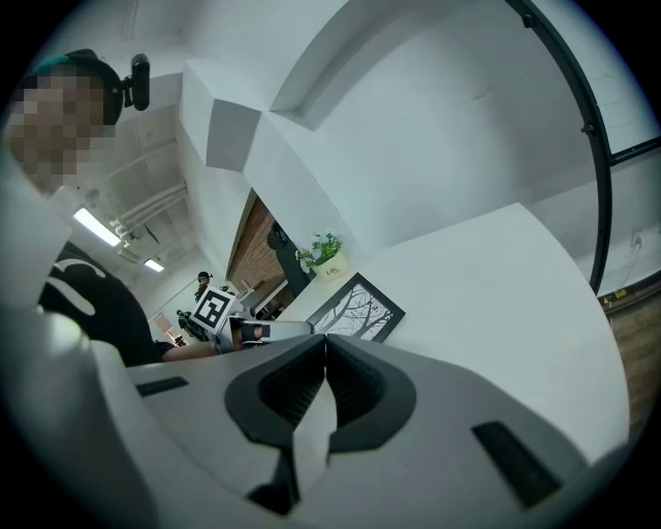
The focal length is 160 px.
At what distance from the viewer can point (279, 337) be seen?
0.677 feet

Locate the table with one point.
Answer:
(496, 289)

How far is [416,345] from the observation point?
0.616ft

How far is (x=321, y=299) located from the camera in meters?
0.52

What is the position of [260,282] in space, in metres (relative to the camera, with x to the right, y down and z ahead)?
(-1.164, 0.355, 2.447)

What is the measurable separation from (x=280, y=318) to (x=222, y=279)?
14.904 feet

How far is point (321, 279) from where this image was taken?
0.61 meters

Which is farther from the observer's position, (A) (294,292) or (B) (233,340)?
(A) (294,292)

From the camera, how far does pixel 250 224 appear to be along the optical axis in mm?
1497

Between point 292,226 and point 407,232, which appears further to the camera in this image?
point 292,226

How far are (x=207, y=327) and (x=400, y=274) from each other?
393 millimetres

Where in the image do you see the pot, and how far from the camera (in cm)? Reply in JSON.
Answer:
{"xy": [329, 272], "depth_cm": 57.0}

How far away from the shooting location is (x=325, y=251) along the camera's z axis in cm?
54.1

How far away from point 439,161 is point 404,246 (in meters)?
0.32

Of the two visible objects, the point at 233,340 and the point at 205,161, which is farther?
the point at 205,161

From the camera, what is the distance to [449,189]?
44.4 centimetres

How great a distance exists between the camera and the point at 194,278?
12.889 feet

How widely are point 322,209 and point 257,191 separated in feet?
1.48

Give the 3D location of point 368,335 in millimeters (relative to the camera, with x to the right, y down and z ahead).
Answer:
(58, 117, 230)
